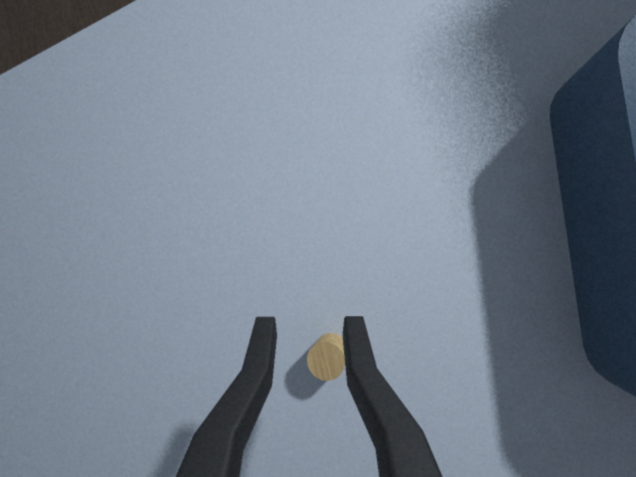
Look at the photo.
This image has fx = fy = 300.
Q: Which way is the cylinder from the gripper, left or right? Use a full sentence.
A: To grasp the cylinder, the jaws have to slide right.
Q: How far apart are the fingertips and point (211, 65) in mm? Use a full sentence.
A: The distance from the fingertips to point (211, 65) is 246 mm.
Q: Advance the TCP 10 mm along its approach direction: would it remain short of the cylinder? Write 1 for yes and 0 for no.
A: 1
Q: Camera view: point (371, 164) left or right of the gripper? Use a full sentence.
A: In the photo, point (371, 164) is found to the right of the gripper.
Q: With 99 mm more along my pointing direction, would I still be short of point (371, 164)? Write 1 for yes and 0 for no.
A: 1
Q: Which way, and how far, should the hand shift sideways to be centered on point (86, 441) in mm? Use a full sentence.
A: To be in line with point (86, 441), the fingertips should slide 201 mm left.
